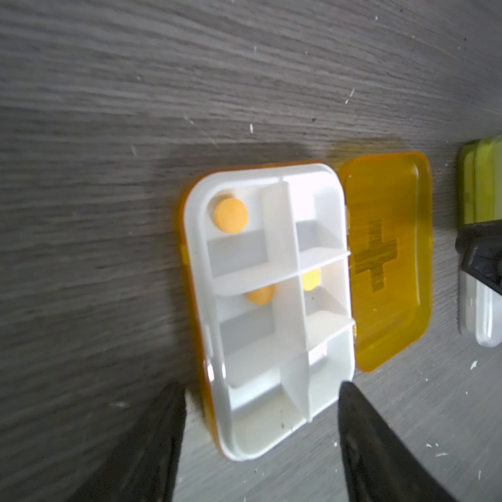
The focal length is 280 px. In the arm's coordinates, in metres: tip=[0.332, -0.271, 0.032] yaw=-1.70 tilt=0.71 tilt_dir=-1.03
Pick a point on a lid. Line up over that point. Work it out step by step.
Lid: at (385, 182)
Spot straight below the gripper: (248, 396)
Error right in the image: about 0.083 m
Error up in the image: about 0.075 m
Image right, in the arm's axes = (cos(yaw), sin(yaw)) = (cos(-1.70), sin(-1.70)) = (-0.129, -0.992)
Image up, in the arm's axes = (-sin(yaw), cos(yaw)) = (0.992, -0.129)
Move = error right * image right + error up * image up = 0.083 * (-0.129, -0.992) + 0.075 * (0.992, -0.129) = (0.064, -0.092) m
New position = tip + move = (0.332, -0.271) + (0.064, -0.092) = (0.396, -0.363) m
Length of the move = sqrt(0.064^2 + (-0.092)^2) = 0.112 m
Lined up already (within 0.02 m)? 0.112 >= 0.02, so no
